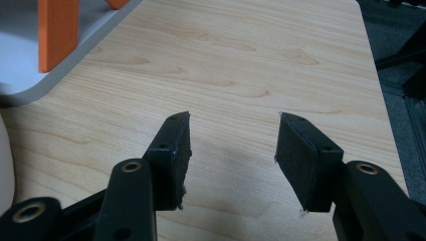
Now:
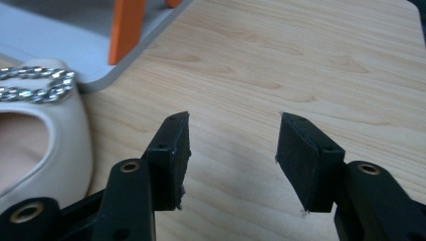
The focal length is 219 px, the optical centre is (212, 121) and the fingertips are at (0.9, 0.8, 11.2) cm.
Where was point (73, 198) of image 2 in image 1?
out of view
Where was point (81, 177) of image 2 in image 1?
out of view
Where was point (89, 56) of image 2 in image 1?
[15, 64]
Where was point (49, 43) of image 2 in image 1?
out of view
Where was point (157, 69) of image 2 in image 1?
[100, 74]
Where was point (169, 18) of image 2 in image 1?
[114, 20]
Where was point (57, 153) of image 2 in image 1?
out of view
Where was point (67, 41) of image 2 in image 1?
out of view
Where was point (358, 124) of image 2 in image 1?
[312, 114]
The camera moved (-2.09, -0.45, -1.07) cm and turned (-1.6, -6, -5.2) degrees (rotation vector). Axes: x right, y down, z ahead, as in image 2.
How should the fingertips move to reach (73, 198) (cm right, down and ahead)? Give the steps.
Same point in image 1: out of view, so can't triangulate
Depth ≈ 12.8 cm
Right of the camera = (x − centre x) × depth / focal length = (73 − 212) × 12.8 / 219 = -8.1 cm
Down from the camera = (y − centre y) × depth / focal length = (198 − 121) × 12.8 / 219 = 4.5 cm
Offset = (right, down, depth) − fingertips = (-8.1, 4.5, 12.8) − (0.9, 0.8, 11.2) = (-9.0, 3.7, 1.6) cm
If I closed now, would that point be between the fingertips? no
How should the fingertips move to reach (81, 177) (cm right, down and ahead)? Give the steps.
Same point in image 1: out of view, so can't triangulate
Depth ≈ 13.5 cm
Right of the camera = (x − centre x) × depth / focal length = (81 − 212) × 13.5 / 219 = -8.1 cm
Down from the camera = (y − centre y) × depth / focal length = (177 − 121) × 13.5 / 219 = 3.5 cm
Offset = (right, down, depth) − fingertips = (-8.1, 3.5, 13.5) − (0.9, 0.8, 11.2) = (-9.0, 2.7, 2.3) cm
If I closed now, would that point be between the fingertips? no
